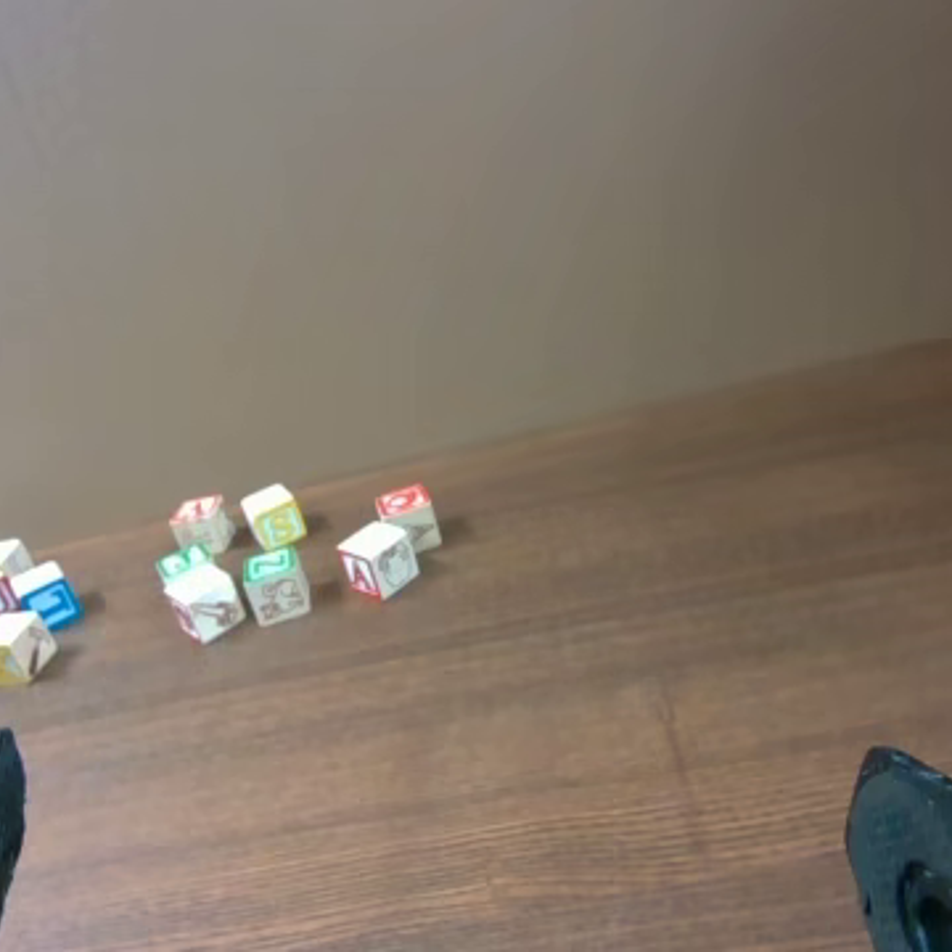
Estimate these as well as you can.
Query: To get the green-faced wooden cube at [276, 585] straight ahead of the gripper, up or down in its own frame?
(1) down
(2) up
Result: 1
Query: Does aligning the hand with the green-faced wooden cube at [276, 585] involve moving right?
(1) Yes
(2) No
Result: 2
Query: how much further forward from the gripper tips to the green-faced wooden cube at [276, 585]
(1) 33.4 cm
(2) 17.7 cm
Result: 1
